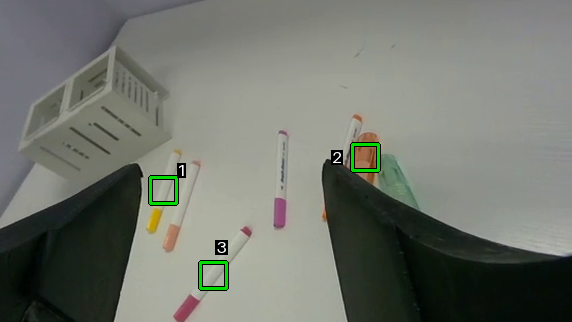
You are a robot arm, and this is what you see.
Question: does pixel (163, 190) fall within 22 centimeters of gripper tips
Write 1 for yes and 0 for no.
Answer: 0

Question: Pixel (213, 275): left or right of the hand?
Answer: left

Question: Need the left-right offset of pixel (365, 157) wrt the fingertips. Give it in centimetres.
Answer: right by 12.5

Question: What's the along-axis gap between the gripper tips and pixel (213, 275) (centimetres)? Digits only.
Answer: 7.1

